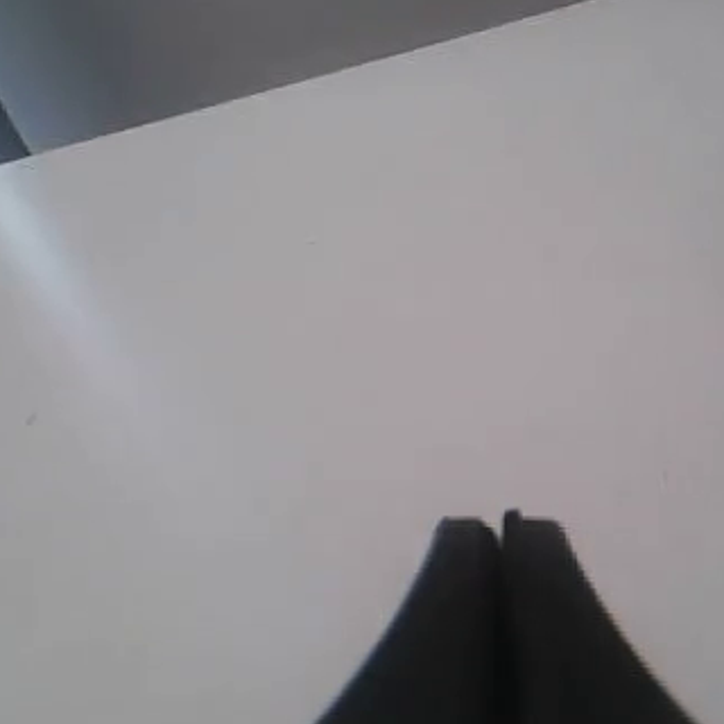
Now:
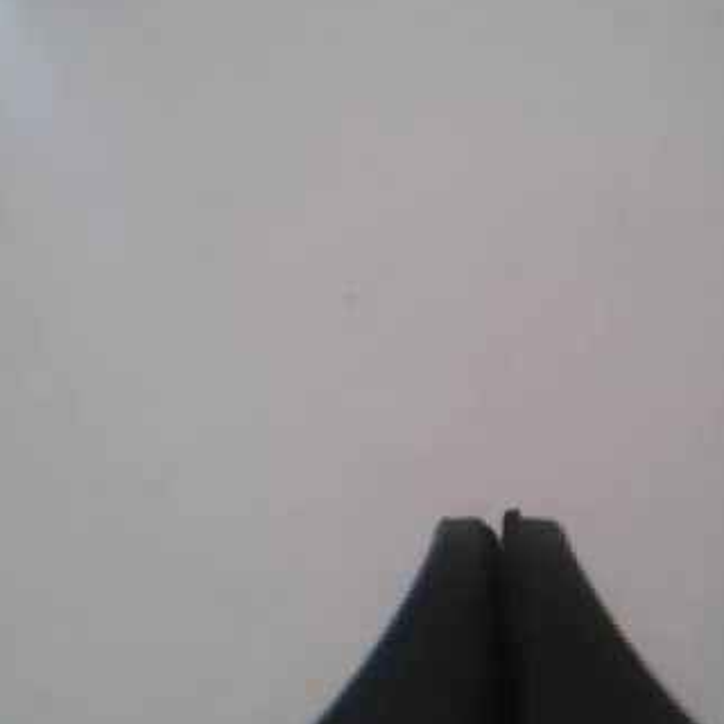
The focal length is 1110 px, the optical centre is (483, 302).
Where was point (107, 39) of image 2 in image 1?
[188, 357]
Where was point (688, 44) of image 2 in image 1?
[702, 292]
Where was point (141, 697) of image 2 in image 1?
out of view
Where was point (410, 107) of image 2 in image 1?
[462, 386]
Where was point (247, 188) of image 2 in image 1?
[327, 486]
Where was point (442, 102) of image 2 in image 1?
[490, 378]
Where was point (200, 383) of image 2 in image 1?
[308, 687]
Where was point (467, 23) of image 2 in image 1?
[502, 298]
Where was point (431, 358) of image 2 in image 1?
hidden
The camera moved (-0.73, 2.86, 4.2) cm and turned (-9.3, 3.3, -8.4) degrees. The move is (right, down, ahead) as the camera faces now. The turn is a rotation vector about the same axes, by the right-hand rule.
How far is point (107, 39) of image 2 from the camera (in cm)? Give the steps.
Match in image 1: (188, 357)
Lens distortion: small
With the camera's turn undone = (188, 357) rotated by (9.3, -3.3, 8.4) degrees = (124, 126)
Parallax in y = 126 − 39 = 87 px
Pixels from centre = 126 − 302 = -176 px
Depth = (focal length × move down − pixels from centre × move ahead) ÷ parallax = (1110 × 2.86 − (-176) × 4.2) ÷ 87 = (3174.6 − (-739.2)) ÷ 87 = 3913.8 ÷ 87 = 45.0 cm
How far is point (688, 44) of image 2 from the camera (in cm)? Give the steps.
Match in image 1: (702, 292)
Lens distortion: small
With the camera's turn undone = (702, 292) rotated by (9.3, -3.3, 8.4) degrees = (651, 139)
Parallax in y = 139 − 44 = 95 px
Pixels from centre = 139 − 302 = -163 px
Depth = (focal length × move down − pixels from centre × move ahead) ÷ parallax = (1110 × 2.86 − (-163) × 4.2) ÷ 95 = (3174.6 − (-684.6)) ÷ 95 = 3859.2 ÷ 95 = 40.6 cm
